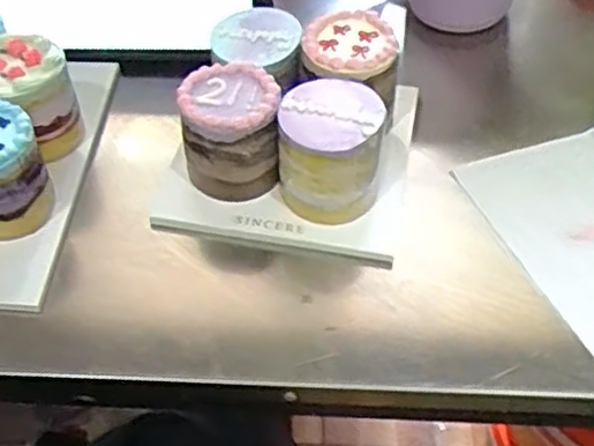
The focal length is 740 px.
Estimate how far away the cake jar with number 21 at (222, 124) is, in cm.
44.6
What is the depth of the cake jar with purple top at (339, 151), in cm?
43.3
